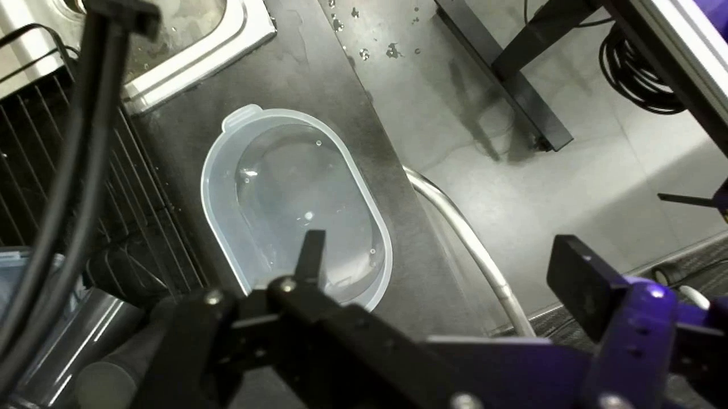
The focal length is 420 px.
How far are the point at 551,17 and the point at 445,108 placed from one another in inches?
24.85

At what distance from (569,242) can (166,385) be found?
0.431 feet

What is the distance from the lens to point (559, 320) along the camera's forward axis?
142.7cm

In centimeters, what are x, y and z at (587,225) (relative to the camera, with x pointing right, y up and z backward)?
(74.6, -6.7, -140.4)

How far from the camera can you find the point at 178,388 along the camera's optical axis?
79 mm

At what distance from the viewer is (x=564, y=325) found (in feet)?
4.681

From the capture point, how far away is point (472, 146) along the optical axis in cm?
140.7

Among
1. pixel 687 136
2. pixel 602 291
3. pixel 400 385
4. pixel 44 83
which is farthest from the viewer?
pixel 687 136

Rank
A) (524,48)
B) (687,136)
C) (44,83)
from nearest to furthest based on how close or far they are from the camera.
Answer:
(44,83) → (524,48) → (687,136)

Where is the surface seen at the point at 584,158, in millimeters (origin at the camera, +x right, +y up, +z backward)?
(725, 156, -1380)

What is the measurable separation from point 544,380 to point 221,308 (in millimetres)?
74

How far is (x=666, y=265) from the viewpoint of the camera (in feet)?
4.480

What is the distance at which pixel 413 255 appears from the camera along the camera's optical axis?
0.516m

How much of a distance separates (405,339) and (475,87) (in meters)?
1.408

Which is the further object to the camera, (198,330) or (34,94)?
(34,94)

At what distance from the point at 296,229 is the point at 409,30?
107.7 centimetres

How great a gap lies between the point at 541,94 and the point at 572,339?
839 millimetres

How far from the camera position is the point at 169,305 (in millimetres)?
493

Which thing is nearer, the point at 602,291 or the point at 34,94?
the point at 602,291

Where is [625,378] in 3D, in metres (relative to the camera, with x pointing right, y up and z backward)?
(0.047, -0.031, -0.075)

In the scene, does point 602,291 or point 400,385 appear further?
point 602,291

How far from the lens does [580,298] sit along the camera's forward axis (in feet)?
0.457

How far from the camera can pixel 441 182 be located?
1.433m
